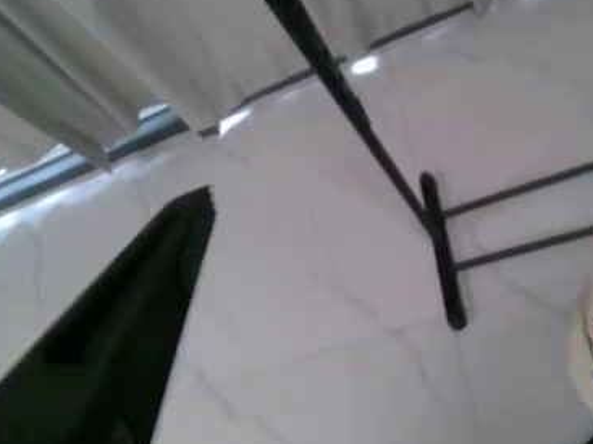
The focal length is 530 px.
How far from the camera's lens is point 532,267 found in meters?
1.076

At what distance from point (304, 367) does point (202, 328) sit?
1.085ft

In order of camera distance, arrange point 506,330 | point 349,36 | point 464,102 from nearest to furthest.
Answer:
1. point 506,330
2. point 464,102
3. point 349,36

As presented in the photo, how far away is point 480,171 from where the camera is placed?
124.6 cm

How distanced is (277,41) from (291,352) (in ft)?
3.000

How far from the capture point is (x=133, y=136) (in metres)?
1.876

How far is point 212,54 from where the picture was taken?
160.9 centimetres

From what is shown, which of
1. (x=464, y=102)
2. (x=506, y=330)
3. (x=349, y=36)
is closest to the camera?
(x=506, y=330)

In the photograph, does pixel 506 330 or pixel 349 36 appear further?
pixel 349 36

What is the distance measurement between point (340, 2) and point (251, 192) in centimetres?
60.6

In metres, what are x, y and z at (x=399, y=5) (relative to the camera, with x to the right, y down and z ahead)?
(0.308, -0.641, 1.518)

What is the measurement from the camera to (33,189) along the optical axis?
203.3 cm

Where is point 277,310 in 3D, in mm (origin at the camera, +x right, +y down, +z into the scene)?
(-43, 224, 1339)

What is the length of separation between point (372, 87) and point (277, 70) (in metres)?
0.324

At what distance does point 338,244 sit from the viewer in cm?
134.8

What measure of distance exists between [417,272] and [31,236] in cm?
143.1

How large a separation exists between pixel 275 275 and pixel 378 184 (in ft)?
1.183

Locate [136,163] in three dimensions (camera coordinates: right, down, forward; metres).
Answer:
(-0.541, -0.201, 1.896)

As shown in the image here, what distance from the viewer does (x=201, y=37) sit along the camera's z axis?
155.7 centimetres

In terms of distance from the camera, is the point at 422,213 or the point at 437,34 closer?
the point at 422,213

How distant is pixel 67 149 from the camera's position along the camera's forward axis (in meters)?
1.963

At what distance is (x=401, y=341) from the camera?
114.4 centimetres

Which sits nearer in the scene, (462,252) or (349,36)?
(462,252)
